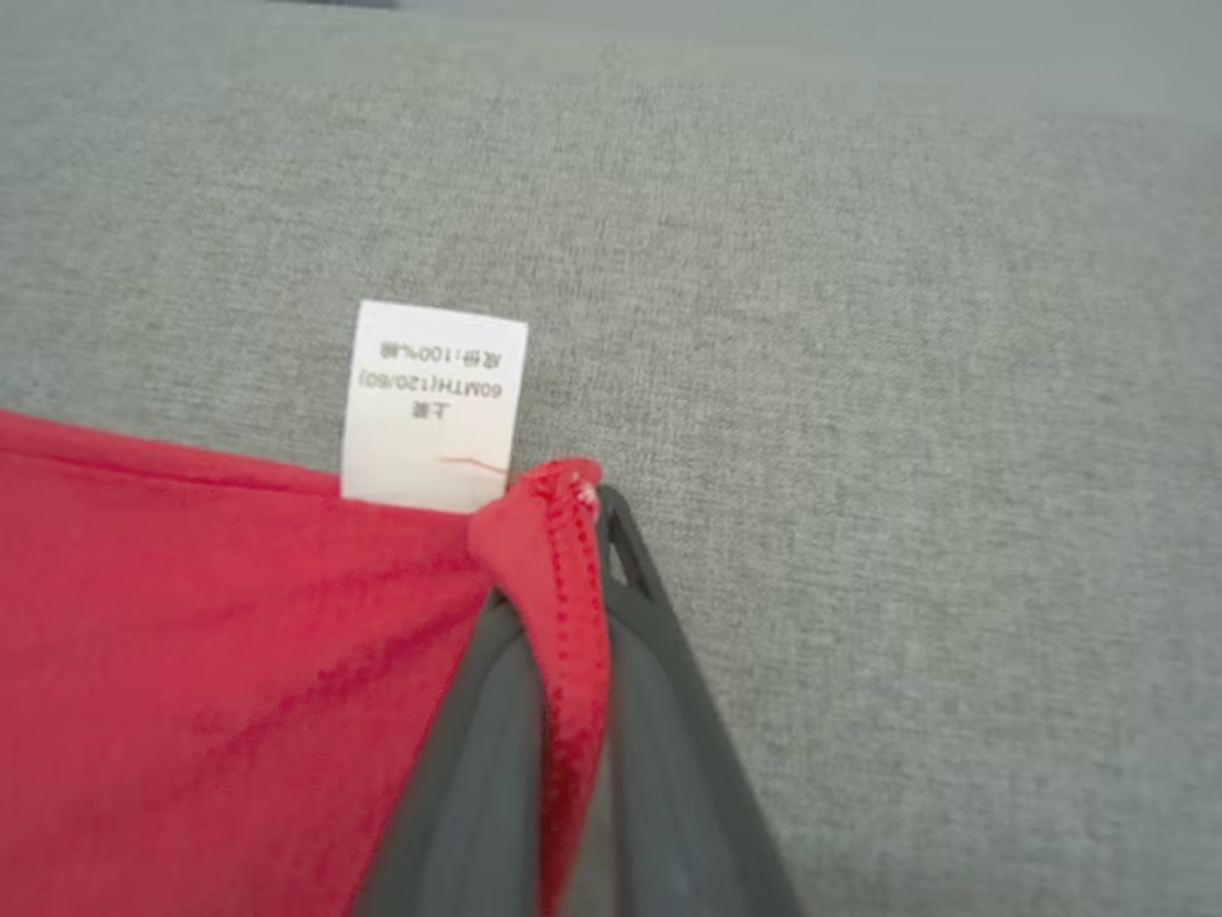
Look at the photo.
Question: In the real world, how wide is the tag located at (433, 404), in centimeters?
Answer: 2.8 cm

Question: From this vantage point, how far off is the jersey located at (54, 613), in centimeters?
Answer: 10.1 cm

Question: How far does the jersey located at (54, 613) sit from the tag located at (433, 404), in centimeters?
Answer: 7.1 cm

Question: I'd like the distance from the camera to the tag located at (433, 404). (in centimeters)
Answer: 10.4 cm

